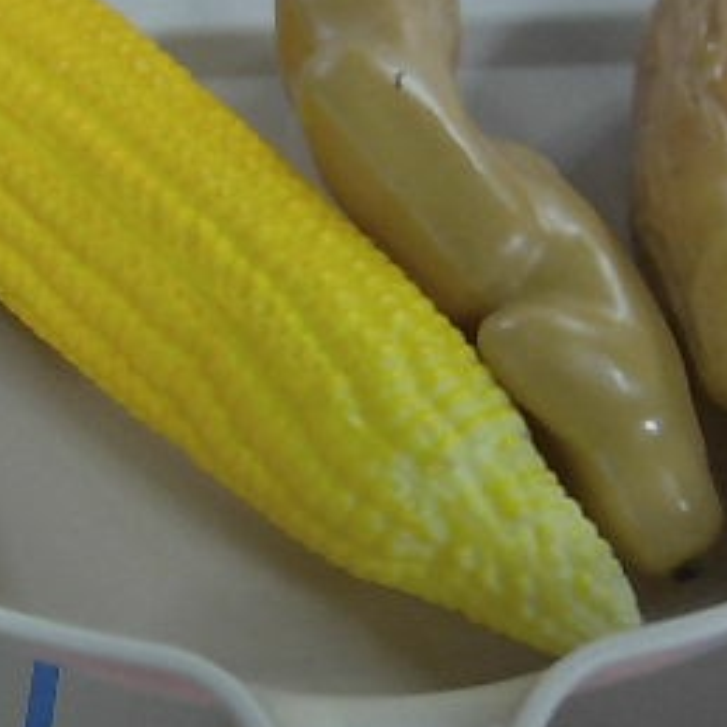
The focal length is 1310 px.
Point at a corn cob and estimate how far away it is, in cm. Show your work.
Position in the image: (7, 108)
Edge pixels: (77, 366), (269, 150)
Size in the image = √((269 - 77)² + (366 - 150)²) = 289 px
Real size ≈ 4.2 cm
Distance = focal length × real size / size in the image = 1310 × 4.2 / 289 = 19.0 cm
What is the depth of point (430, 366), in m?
0.172
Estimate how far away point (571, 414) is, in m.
0.175
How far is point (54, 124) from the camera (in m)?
0.193
